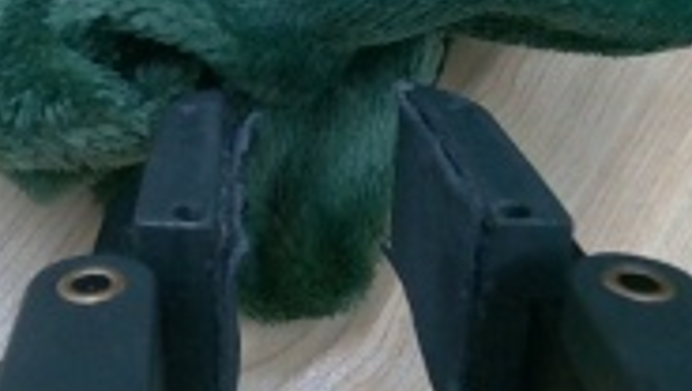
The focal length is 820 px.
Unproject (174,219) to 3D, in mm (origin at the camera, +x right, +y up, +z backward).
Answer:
(-16, -2, -73)

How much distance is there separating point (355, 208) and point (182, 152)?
54mm

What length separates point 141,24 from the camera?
0.099 m

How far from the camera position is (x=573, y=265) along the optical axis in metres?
0.076

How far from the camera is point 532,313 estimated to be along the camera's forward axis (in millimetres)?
79

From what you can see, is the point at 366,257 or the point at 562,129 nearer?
the point at 366,257

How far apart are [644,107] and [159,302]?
0.134 m

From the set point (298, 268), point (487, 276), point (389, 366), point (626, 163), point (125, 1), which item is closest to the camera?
point (487, 276)

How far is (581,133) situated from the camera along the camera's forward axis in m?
0.174

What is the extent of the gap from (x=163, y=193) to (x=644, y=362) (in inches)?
1.67

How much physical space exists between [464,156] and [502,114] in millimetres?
92

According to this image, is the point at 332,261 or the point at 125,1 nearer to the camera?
the point at 125,1

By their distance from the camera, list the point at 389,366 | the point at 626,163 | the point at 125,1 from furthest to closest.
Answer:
the point at 626,163 > the point at 389,366 > the point at 125,1

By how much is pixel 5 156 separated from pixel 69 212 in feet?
0.161

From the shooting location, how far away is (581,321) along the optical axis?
71 mm

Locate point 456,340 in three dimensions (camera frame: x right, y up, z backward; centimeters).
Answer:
(1.0, -1.4, -8.2)

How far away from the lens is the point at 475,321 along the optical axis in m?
0.079

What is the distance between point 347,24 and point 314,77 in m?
0.013

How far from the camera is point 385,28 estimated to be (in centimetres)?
10.7

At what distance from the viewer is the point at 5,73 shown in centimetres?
9.9

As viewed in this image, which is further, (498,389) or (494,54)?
(494,54)

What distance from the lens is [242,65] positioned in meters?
0.092

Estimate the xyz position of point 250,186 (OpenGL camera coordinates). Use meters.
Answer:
(-0.015, 0.002, -0.128)
